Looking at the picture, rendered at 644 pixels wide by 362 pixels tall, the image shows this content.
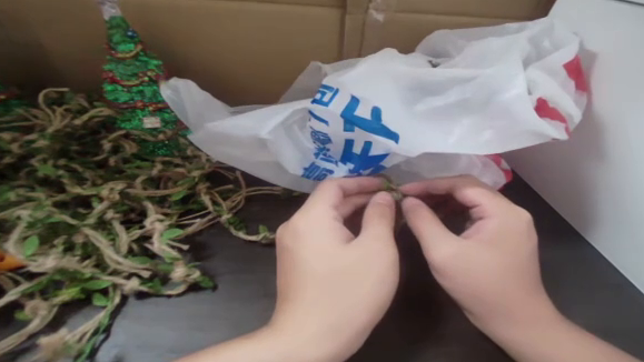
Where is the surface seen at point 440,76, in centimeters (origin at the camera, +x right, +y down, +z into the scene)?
(7.2, -8.4, 20.2)

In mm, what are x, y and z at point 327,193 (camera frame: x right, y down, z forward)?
(4, 10, 237)

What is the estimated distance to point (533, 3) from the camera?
315 millimetres

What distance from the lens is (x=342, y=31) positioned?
0.35 metres

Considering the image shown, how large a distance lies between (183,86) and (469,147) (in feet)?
0.81

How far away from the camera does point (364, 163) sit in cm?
25.5

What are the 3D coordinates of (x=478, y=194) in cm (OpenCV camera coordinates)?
(10.4, 1.2, 22.9)

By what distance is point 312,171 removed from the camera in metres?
0.27

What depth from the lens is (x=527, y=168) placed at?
1.193ft

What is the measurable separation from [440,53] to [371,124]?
15.1cm

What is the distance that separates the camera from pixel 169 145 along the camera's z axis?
380 millimetres

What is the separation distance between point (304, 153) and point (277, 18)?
8.28 inches

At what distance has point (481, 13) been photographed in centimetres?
32.7

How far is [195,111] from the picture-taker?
0.993 ft

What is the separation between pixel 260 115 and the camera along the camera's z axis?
238mm
